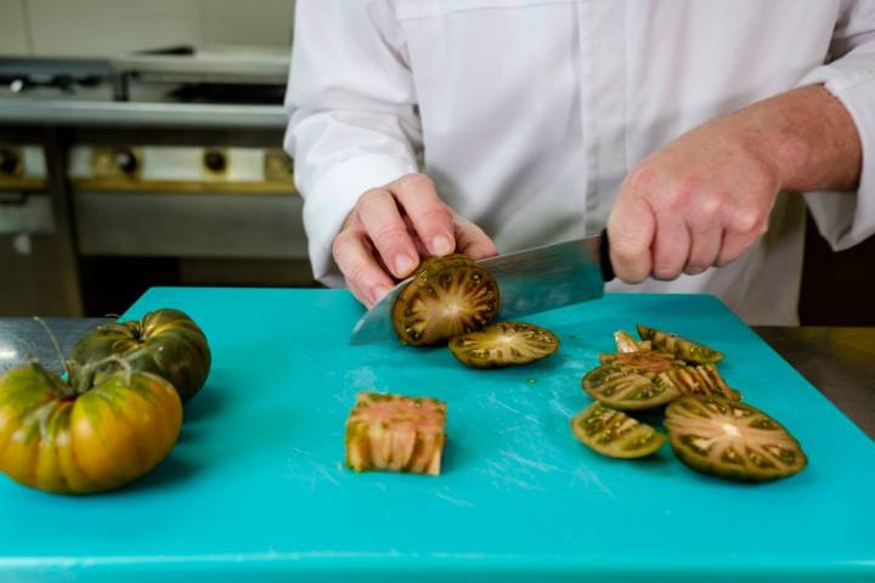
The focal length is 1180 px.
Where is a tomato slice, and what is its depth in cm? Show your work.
Position in the image: (732, 440)
Edges: (666, 418), (806, 464)
Size in pixels = √((806 - 666)² + (464 - 418)²) = 147 px
Physical size ≈ 8.6 cm
Distance = focal length · physical size / size in pixels = 1180 · 8.6 / 147 = 69.0 cm
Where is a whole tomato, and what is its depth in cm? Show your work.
Position in the image: (152, 349)
Edges: (80, 339), (210, 357)
Size in pixels = √((210 - 80)² + (357 - 339)²) = 131 px
Physical size ≈ 8.2 cm
Distance = focal length · physical size / size in pixels = 1180 · 8.2 / 131 = 73.9 cm
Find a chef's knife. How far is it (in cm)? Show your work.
Position in the image: (520, 284)
Edges: (353, 328), (608, 260)
Size in pixels = √((608 - 353)² + (328 - 260)²) = 264 px
Physical size ≈ 19.5 cm
Distance = focal length · physical size / size in pixels = 1180 · 19.5 / 264 = 87.2 cm
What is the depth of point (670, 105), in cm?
96.6
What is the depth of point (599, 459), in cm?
70.2
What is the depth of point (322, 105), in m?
1.063
